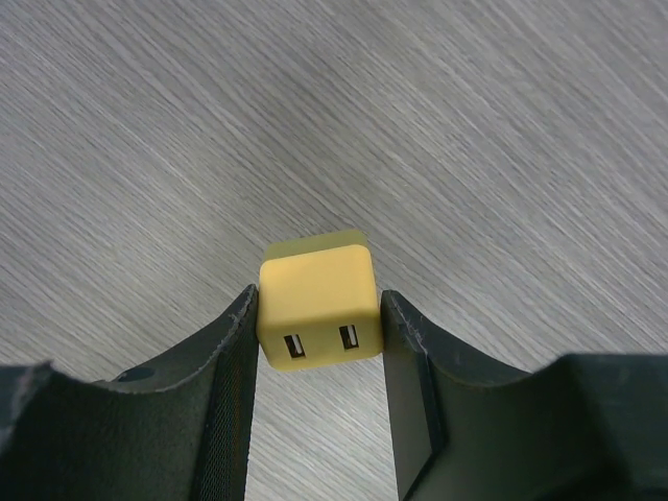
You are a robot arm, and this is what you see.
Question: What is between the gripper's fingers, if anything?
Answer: A yellow block with two slots

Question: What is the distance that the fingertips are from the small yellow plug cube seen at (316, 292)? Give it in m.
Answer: 0.017 meters

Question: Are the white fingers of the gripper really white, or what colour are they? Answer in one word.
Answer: Black

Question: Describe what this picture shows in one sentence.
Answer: Two black gripper fingers hold a yellow block with two dark rectangular slots above a grey surface with a streaky, wood-like grain.

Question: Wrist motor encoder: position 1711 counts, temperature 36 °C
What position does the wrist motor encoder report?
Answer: 1711 counts

